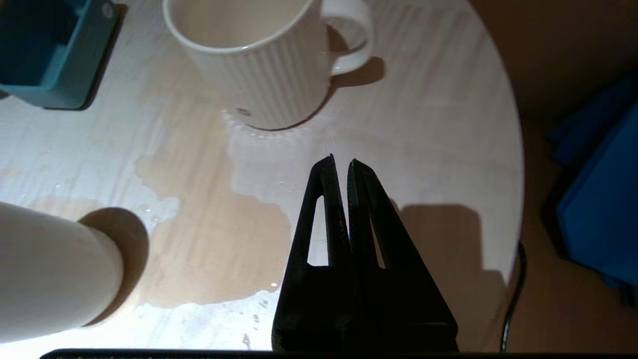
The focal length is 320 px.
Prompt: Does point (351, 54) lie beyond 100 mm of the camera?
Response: Yes

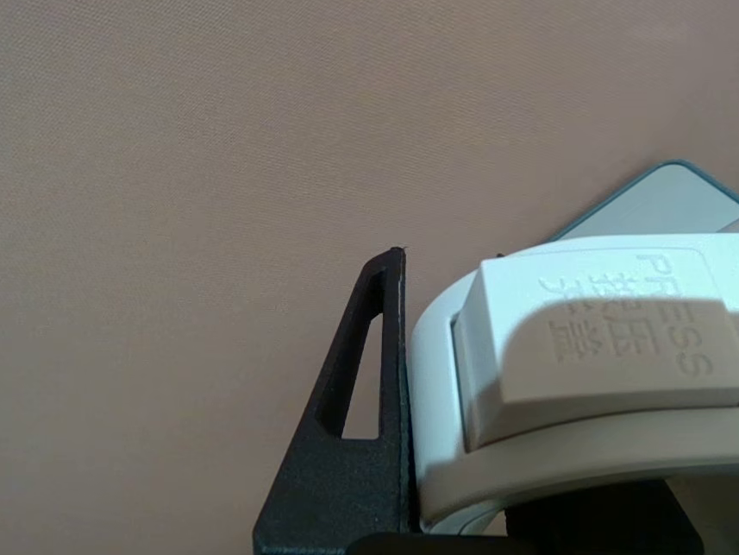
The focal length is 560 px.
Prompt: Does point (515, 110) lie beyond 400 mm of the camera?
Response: No

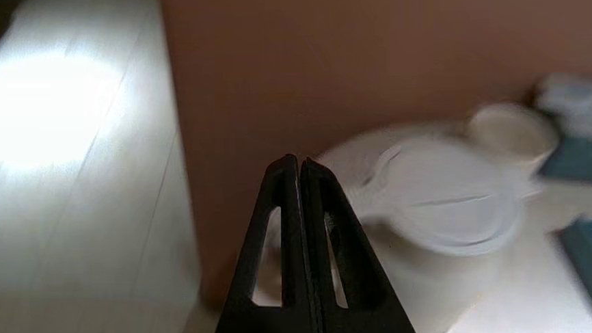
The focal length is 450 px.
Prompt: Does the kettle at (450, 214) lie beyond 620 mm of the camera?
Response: No

